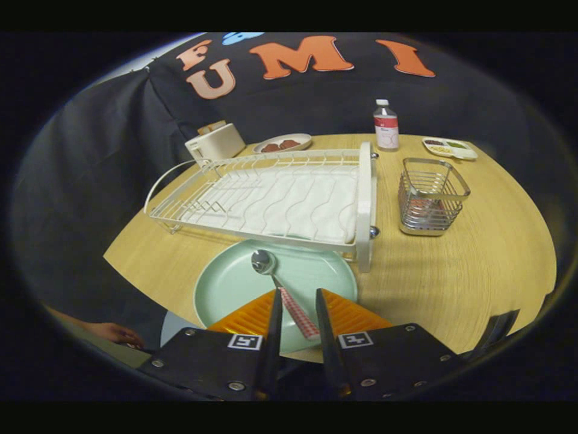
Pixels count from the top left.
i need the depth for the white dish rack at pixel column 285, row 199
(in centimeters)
38.8 centimeters

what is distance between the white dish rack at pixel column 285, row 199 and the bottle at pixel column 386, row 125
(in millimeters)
334 millimeters

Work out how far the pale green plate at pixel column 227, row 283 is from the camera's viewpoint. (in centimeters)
25.3 centimeters

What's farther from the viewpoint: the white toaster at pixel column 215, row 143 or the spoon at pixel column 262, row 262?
the white toaster

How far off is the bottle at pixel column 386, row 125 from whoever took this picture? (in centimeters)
40.0 centimeters

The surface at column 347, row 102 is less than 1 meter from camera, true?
yes

